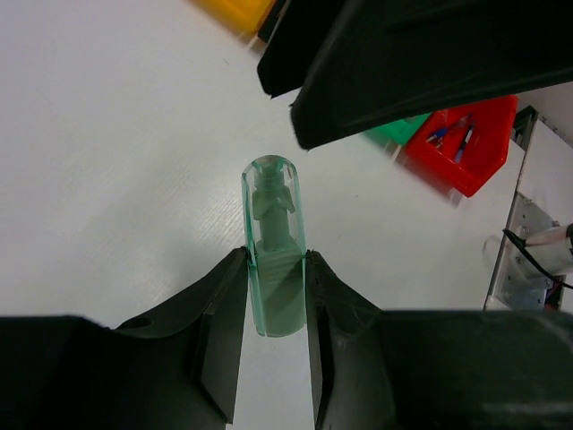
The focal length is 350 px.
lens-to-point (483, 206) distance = 550 millimeters
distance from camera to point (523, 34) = 89 millimeters
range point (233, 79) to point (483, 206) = 424 millimeters
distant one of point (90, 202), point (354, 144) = point (354, 144)
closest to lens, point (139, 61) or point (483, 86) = point (483, 86)
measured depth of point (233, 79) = 453 millimeters
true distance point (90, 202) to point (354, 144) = 334 millimeters
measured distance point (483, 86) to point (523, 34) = 16 millimeters
